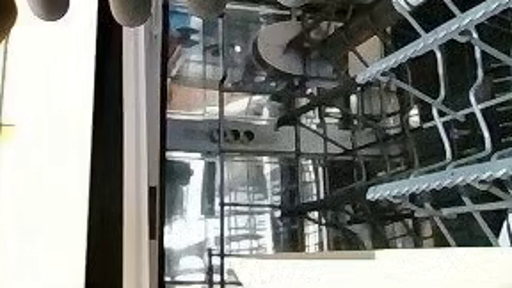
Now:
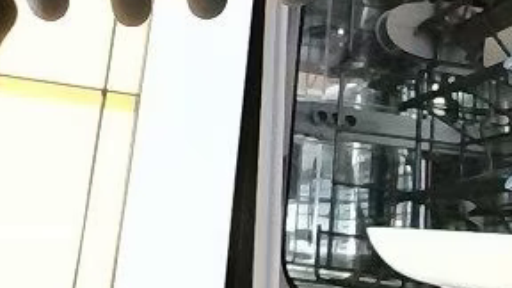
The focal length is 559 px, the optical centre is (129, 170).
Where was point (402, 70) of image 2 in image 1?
[274, 86]
